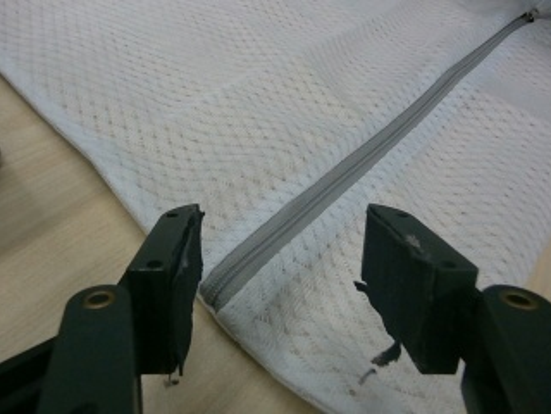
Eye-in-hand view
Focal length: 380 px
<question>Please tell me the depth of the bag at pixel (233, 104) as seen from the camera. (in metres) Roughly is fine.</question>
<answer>0.19 m</answer>
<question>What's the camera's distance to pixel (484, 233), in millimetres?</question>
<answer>169 mm</answer>
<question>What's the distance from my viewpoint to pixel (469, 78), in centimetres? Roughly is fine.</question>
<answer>25 cm</answer>
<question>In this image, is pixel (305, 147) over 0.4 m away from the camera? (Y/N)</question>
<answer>N</answer>
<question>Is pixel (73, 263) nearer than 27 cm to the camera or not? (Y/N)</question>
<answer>Y</answer>
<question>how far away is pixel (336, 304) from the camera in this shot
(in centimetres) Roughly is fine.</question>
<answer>13 cm</answer>
